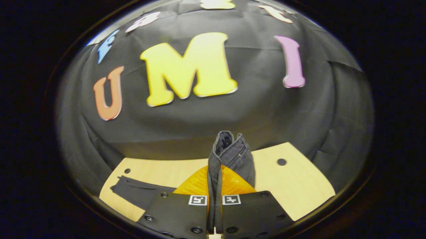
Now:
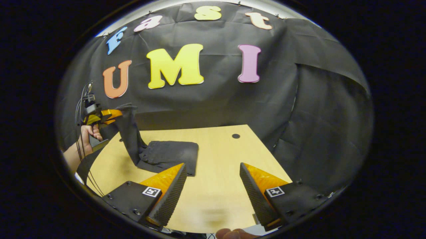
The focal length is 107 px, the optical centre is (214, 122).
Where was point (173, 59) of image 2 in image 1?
[181, 55]
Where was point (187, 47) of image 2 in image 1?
[202, 37]
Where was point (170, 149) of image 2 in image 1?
hidden
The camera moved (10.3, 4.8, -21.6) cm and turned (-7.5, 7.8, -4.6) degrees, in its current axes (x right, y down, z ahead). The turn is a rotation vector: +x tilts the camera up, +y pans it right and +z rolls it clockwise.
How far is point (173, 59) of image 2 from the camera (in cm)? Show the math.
In image 1: (181, 55)
Lens distortion: too large to triangulate
Depth ≈ 53.6 cm
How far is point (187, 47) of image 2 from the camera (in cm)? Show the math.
In image 1: (202, 37)
Lens distortion: too large to triangulate
Depth ≈ 51.1 cm
